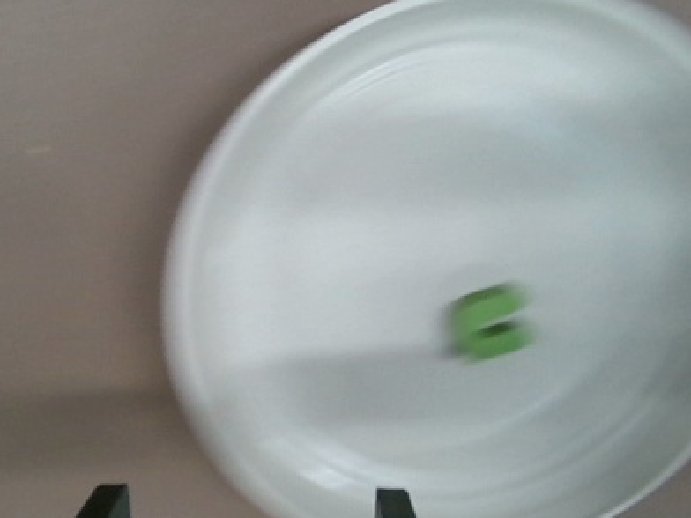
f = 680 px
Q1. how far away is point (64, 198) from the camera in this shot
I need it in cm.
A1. 22.0 centimeters

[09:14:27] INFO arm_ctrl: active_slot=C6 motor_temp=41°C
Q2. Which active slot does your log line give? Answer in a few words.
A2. C6

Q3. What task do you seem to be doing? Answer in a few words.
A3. Picking or placing a small object

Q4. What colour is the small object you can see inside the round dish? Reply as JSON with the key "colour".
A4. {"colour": "green"}

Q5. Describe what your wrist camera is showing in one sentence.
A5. A blurry view from above of a white round plate on a brownish surface, with a small green U-shaped object on it and two dark gripper tips at the bottom edge.

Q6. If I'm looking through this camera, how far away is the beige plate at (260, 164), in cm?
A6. 21.2 centimeters

